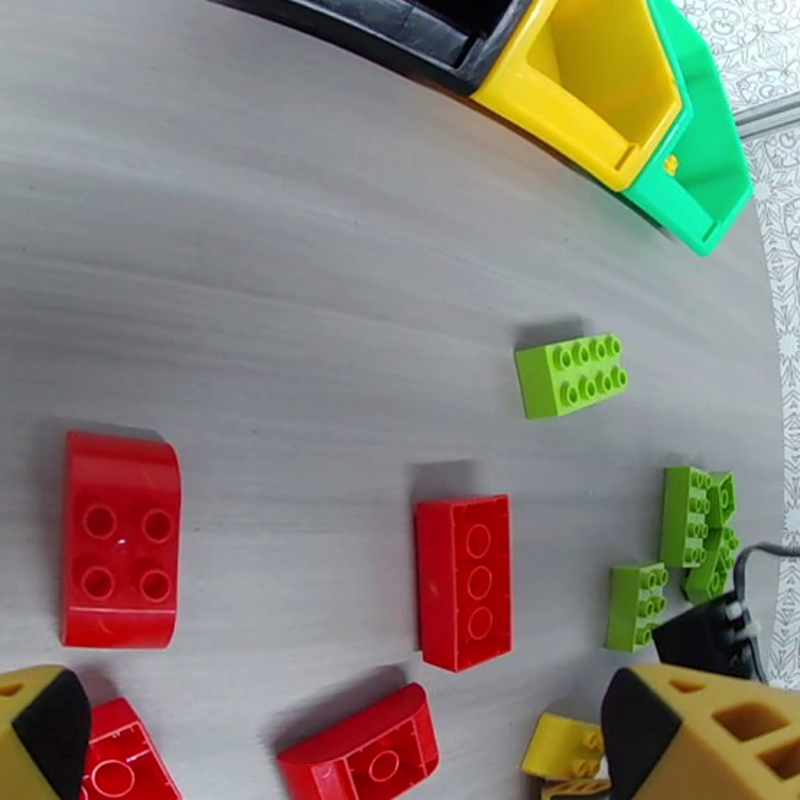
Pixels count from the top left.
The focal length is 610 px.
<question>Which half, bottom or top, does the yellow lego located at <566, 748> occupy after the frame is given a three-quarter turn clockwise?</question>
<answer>top</answer>
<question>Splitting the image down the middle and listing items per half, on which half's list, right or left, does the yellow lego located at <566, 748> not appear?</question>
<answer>left</answer>
